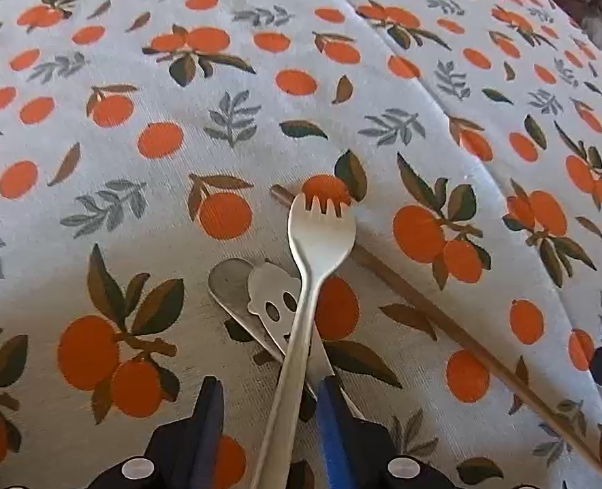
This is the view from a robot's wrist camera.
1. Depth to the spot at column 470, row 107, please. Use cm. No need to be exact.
about 22 centimetres
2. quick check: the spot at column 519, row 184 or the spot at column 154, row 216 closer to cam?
the spot at column 154, row 216
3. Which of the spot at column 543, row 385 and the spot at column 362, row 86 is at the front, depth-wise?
the spot at column 543, row 385
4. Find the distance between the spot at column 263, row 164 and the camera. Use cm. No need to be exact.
about 18 centimetres
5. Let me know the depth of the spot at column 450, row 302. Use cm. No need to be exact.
about 16 centimetres
